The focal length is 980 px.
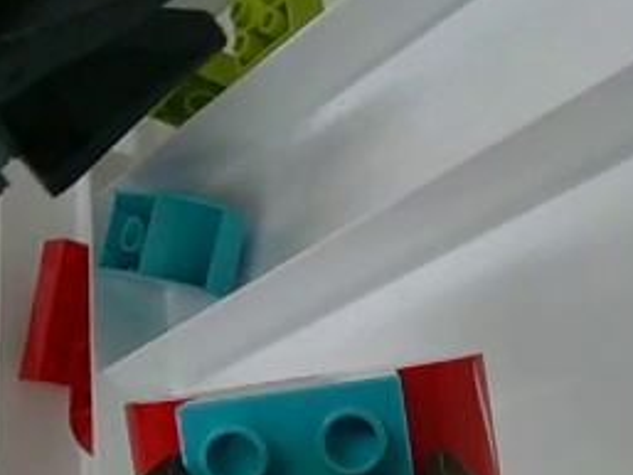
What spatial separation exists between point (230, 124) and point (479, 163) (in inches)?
5.23

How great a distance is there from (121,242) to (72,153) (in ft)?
0.18

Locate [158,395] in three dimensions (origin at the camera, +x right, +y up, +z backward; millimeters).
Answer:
(-62, -63, -384)

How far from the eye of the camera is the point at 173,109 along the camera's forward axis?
40.2cm

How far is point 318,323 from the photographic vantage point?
33.7 cm

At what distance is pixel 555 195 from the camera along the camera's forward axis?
278mm

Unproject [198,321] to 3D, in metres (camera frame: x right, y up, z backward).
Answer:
(-0.041, -0.030, -0.341)

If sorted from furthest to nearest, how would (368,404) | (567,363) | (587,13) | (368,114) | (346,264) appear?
(368,114)
(346,264)
(587,13)
(567,363)
(368,404)

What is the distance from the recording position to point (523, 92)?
29.8cm

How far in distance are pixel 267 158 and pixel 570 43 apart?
0.14m

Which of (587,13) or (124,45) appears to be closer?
(587,13)

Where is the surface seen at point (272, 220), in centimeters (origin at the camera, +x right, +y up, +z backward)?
(-1.6, 0.6, -37.0)

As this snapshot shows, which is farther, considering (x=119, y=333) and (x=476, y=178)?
(x=119, y=333)

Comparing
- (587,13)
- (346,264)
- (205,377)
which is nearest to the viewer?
(587,13)

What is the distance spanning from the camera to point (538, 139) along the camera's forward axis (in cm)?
25.9

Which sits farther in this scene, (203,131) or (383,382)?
(203,131)

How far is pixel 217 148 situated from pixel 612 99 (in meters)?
0.18

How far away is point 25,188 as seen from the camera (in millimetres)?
478

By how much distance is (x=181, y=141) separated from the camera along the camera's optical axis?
38.2cm

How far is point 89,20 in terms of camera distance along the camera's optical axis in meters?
0.26

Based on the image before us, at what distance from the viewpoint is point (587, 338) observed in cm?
25.7

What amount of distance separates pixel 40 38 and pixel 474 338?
144mm

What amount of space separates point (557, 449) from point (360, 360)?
0.271 ft
